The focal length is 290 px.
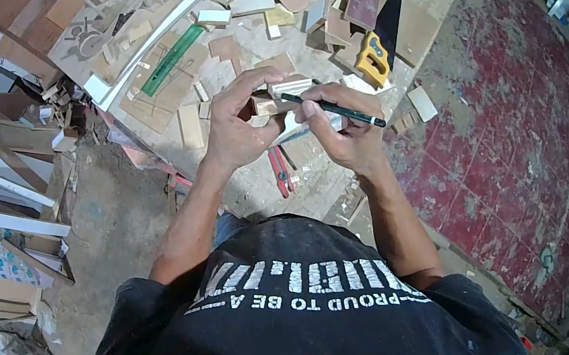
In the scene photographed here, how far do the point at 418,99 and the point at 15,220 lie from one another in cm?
238.1

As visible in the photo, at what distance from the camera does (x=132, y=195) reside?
4.782 ft

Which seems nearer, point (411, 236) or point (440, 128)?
point (411, 236)

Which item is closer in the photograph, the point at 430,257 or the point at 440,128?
the point at 430,257

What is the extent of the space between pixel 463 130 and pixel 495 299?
117.0cm

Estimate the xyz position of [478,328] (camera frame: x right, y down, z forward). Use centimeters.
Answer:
(19.5, 15.1, 20.6)

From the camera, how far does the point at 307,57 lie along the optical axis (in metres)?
0.765

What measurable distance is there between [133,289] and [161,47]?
708 millimetres

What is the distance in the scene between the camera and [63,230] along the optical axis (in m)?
1.401

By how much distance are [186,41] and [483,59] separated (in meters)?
1.795

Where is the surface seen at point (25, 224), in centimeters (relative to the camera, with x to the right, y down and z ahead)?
(-150.8, 30.1, 113.9)

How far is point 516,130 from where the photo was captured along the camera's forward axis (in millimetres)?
1429

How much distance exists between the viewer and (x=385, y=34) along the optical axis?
2.412 feet

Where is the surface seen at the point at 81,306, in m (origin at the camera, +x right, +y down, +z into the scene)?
(-1.302, 0.868, 1.369)

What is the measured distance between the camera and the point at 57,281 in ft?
4.450

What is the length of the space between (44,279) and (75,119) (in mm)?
1102

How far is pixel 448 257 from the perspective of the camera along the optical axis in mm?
1451

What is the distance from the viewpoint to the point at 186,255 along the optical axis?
361mm

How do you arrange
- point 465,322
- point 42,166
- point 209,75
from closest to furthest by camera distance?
1. point 465,322
2. point 209,75
3. point 42,166

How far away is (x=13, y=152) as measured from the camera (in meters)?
1.153

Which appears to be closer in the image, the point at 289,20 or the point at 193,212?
the point at 193,212

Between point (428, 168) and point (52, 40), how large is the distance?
6.814 feet

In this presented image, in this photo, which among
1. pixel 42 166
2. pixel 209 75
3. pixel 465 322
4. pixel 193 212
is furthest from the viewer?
pixel 42 166
